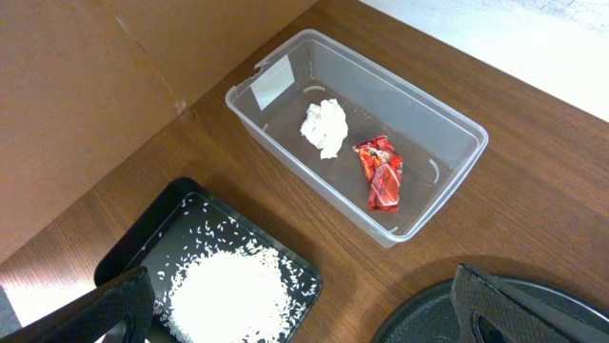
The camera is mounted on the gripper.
Prompt: Which direction, left or right, aligns the end effector with the red wrapper? Tell me briefly.
Response: Looks like right.

Prompt: How far is the red wrapper beyond where the jaws currently end, along the gripper axis? Round it. Tell me briefly.
Response: The red wrapper is 33 cm ahead.

